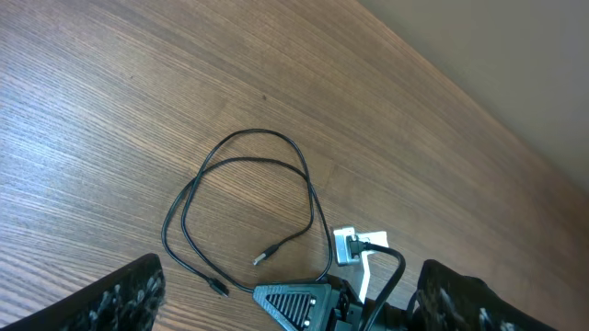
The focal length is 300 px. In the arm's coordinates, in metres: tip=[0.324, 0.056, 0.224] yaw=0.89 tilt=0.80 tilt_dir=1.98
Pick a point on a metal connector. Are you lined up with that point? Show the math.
Metal connector: pixel (260, 258)
Where the gripper would land, going straight down: (191, 247)
Gap right in the image ≈ 0.073 m
Gap up in the image ≈ -0.013 m
Image right, in the arm's axes = (cos(yaw), sin(yaw)) = (cos(0.89), sin(0.89)) = (0.629, 0.777)
Image up, in the arm's axes = (-sin(yaw), cos(yaw)) = (-0.777, 0.629)
Move = gap right × image right + gap up × image up = 0.073 × (0.629, 0.777) + (-0.013) × (-0.777, 0.629) = (0.056, 0.049) m
Goal = tip + move = (0.324, 0.056) + (0.056, 0.049) = (0.380, 0.105) m
Distance to move = √(0.056² + 0.049²) = 0.074 m
Lined up (within 0.02 m)? 0.074 ≥ 0.02, so no
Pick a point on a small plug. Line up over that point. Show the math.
Small plug: pixel (218, 287)
Where the gripper would land, going straight down: (191, 247)
Gap right in the image ≈ 0.027 m
Gap up in the image ≈ -0.038 m
Image right, in the arm's axes = (cos(yaw), sin(yaw)) = (cos(0.89), sin(0.89)) = (0.629, 0.777)
Image up, in the arm's axes = (-sin(yaw), cos(yaw)) = (-0.777, 0.629)
Move = gap right × image right + gap up × image up = 0.027 × (0.629, 0.777) + (-0.038) × (-0.777, 0.629) = (0.047, -0.003) m
Goal = tip + move = (0.324, 0.056) + (0.047, -0.003) = (0.371, 0.053) m
Distance to move = √(0.047² + (-0.003)²) = 0.047 m
Lined up to begin with (within 0.02 m)? 0.047 ≥ 0.02, so no
